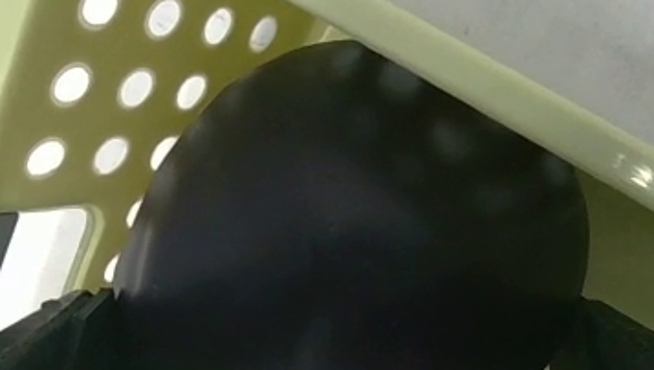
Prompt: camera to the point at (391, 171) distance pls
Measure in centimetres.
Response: Looks like 11.6 centimetres.

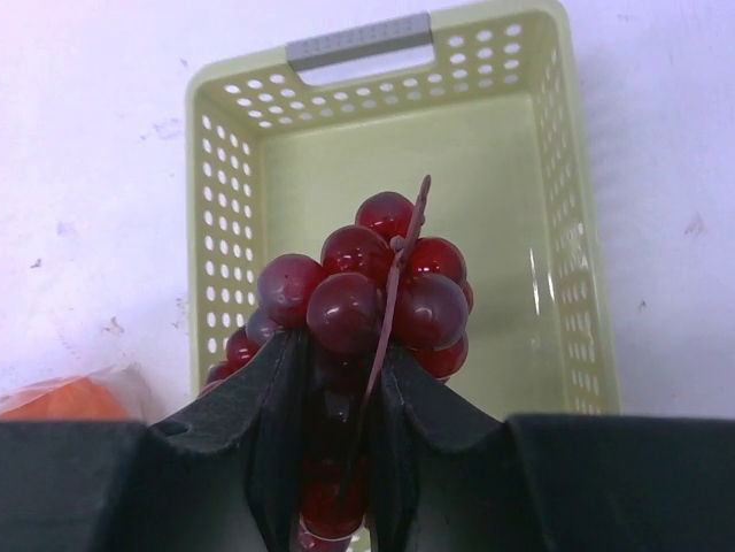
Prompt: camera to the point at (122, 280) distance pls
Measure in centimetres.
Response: Looks like 38.1 centimetres.

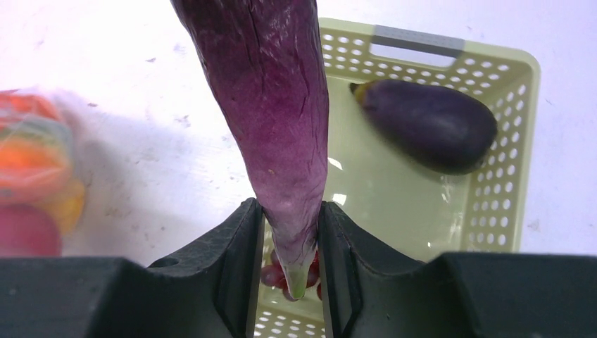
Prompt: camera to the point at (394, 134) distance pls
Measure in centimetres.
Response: Looks like 29.5 centimetres.

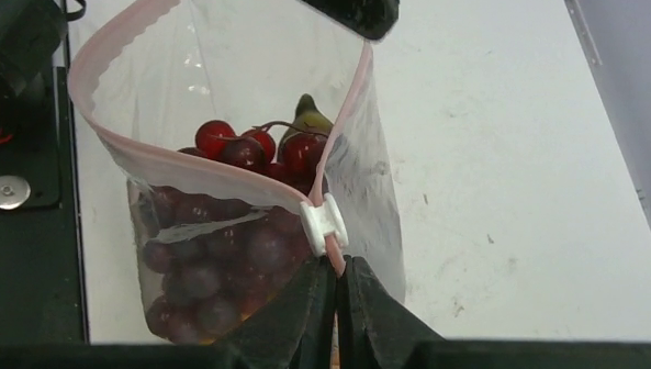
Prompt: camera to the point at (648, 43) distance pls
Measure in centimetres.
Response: Looks like 67.4 centimetres.

